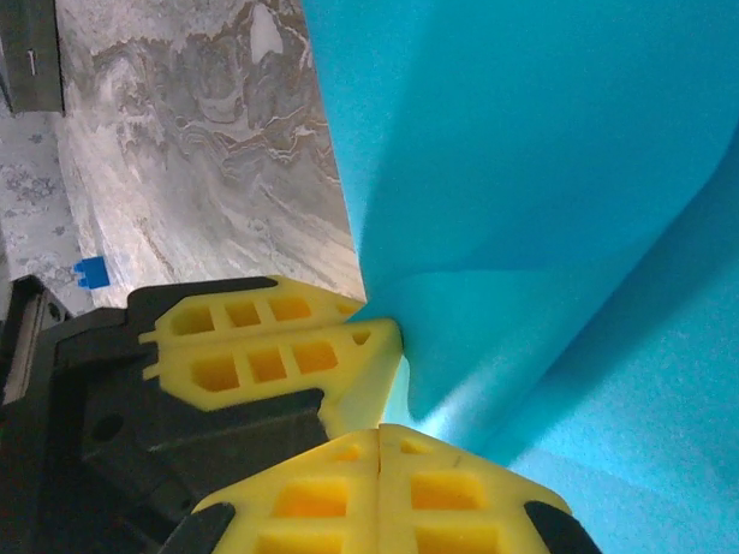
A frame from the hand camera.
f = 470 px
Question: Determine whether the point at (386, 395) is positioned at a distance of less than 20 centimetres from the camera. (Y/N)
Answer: Y

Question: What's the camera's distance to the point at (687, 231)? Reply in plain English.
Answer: Depth: 7.4 centimetres.

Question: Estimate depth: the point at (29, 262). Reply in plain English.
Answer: I'd estimate 59.1 centimetres.

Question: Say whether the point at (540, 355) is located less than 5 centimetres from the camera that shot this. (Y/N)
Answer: N

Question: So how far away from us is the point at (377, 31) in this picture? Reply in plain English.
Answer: The depth is 11.5 centimetres.

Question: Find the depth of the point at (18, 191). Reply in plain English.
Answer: 56.9 centimetres, roughly.

